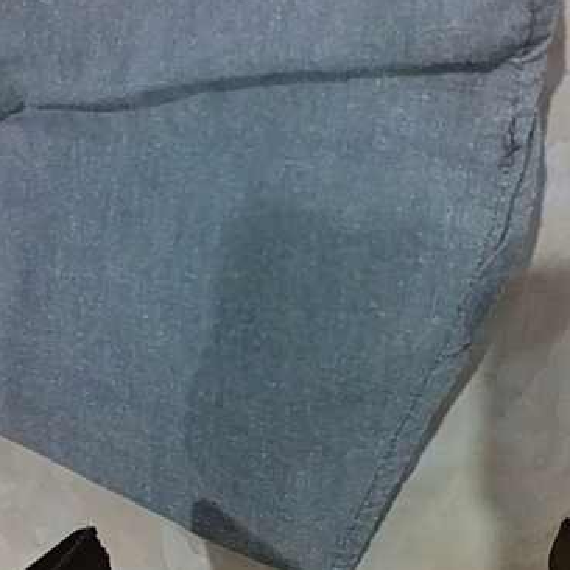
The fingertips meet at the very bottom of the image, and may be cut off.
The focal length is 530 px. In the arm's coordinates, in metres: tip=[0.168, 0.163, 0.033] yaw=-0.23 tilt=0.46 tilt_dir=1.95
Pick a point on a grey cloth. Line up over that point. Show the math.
Grey cloth: at (200, 176)
Going straight down, the gripper lands at: (360, 508)
Error right in the image ≈ -0.036 m
Error up in the image ≈ 0.078 m
Image right, in the arm's axes = (cos(yaw), sin(yaw)) = (cos(-0.23), sin(-0.23)) = (0.974, -0.228)
Image up, in the arm's axes = (-sin(yaw), cos(yaw)) = (0.228, 0.974)
Move = error right × image right + error up × image up = -0.036 × (0.974, -0.228) + 0.078 × (0.228, 0.974) = (-0.017, 0.084) m
Goal = tip + move = (0.168, 0.163) + (-0.017, 0.084) = (0.151, 0.247) m
Distance to move = √((-0.017)² + 0.084²) = 0.086 m
Lined up already (within 0.02 m)? 0.086 ≥ 0.02, so no
